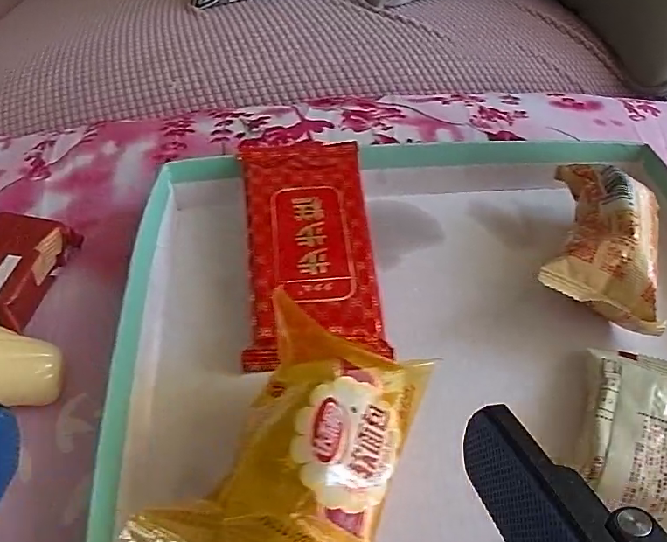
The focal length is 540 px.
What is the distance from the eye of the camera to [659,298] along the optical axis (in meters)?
0.240

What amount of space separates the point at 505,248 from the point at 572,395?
86 mm

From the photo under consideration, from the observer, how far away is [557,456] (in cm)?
18.8

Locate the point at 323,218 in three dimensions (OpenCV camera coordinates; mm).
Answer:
(-4, -23, 242)

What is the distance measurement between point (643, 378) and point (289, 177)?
0.183 meters

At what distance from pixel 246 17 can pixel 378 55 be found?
12.5 centimetres

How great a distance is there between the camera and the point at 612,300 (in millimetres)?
210

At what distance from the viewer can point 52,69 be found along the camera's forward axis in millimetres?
399

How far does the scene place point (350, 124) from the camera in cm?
33.0

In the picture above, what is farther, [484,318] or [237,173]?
[237,173]

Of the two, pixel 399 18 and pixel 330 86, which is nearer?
pixel 330 86

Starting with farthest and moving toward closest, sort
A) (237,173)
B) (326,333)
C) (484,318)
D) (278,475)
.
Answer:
(237,173) → (484,318) → (326,333) → (278,475)

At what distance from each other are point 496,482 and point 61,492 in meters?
0.161

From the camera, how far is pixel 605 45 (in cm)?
44.5

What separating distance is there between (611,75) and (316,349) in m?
0.425

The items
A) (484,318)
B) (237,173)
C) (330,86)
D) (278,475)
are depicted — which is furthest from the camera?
(330,86)

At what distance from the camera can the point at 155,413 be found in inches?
7.86

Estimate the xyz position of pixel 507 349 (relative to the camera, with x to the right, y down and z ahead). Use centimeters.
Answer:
(7.6, 3.4, 22.4)

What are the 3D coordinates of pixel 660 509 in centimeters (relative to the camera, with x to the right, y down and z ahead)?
(12.3, 8.6, 15.6)

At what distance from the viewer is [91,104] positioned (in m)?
0.378

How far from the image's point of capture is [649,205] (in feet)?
0.757

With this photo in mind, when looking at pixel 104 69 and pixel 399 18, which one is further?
pixel 399 18

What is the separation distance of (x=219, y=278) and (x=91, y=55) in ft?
0.958
